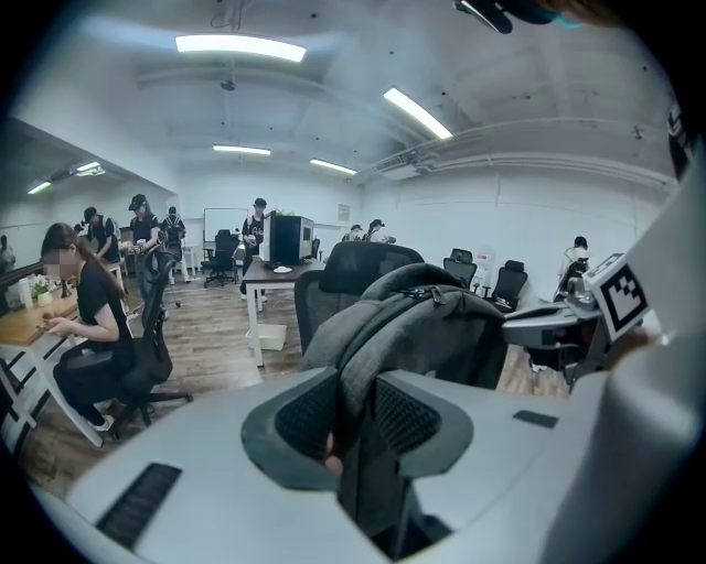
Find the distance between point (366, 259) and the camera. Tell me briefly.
Along the camera's viewing axis, point (366, 259) is 1.7 ft out.

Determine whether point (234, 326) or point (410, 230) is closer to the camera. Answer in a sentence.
Measured from the camera, the closer of point (234, 326) and point (410, 230) is point (234, 326).

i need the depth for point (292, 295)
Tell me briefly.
By my estimate, point (292, 295) is 9.6 ft from the camera.

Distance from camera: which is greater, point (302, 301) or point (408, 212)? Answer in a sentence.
Of point (302, 301) and point (408, 212), the more distant from the viewpoint is point (408, 212).

